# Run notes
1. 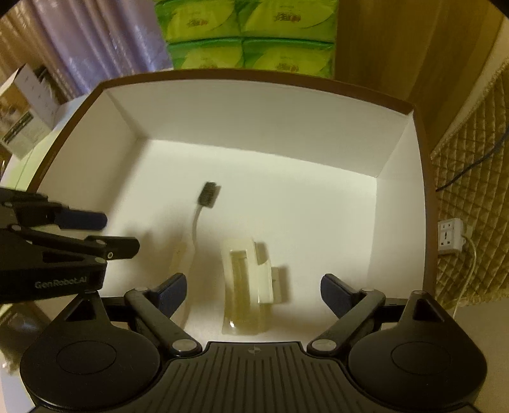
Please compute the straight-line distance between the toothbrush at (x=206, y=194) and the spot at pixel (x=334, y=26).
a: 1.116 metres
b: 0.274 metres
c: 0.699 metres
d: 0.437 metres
b
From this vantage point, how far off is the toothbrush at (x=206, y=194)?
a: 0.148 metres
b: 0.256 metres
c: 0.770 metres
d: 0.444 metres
b
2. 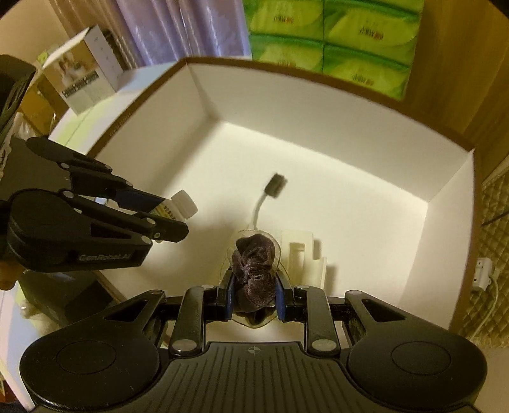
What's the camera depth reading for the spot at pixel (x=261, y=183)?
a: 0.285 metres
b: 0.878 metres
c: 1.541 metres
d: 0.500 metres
a
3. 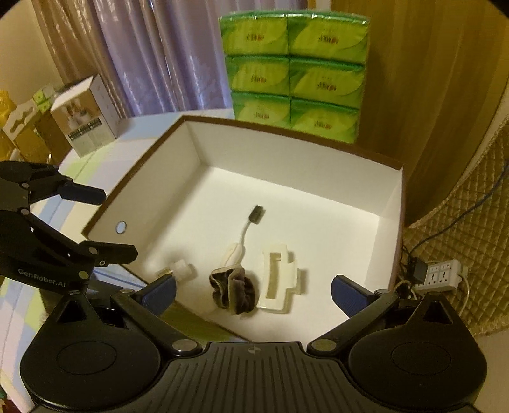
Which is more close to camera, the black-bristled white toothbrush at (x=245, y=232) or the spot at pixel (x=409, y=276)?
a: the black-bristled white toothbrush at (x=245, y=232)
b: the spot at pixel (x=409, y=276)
a
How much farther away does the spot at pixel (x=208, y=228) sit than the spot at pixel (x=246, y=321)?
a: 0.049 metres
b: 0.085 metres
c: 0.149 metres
b
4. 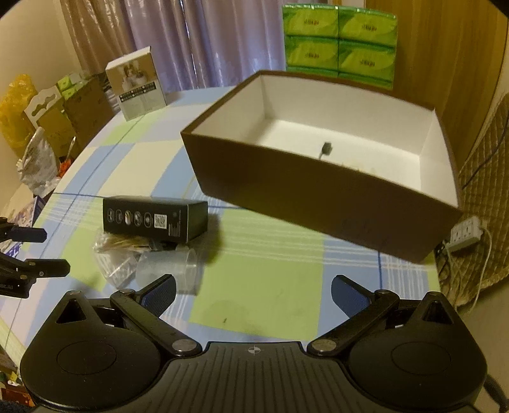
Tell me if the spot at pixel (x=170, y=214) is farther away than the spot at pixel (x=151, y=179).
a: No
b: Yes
a
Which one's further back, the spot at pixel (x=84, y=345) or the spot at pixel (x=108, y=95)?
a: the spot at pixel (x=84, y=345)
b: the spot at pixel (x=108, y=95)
b
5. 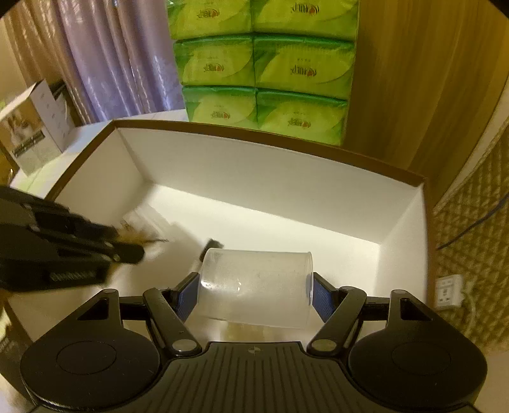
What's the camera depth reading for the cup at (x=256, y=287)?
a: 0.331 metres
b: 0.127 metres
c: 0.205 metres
b
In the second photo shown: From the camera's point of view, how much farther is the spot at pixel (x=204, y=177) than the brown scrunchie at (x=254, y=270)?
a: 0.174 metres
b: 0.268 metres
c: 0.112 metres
a
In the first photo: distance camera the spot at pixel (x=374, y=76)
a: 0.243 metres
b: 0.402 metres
b
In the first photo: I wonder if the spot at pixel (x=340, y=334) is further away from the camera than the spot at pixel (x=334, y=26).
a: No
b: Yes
a
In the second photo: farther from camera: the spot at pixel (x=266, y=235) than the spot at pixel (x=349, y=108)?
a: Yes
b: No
b
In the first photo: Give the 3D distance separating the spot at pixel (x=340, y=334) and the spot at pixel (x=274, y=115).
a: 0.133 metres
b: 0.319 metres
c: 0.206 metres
c
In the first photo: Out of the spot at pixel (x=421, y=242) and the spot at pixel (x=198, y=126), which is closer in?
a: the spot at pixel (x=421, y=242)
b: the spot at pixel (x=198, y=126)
a
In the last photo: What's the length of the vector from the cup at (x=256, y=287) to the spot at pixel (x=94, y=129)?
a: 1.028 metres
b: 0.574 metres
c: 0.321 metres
b
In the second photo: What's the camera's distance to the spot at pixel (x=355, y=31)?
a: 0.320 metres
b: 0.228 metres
b
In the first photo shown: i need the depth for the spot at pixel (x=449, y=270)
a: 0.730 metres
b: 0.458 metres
b
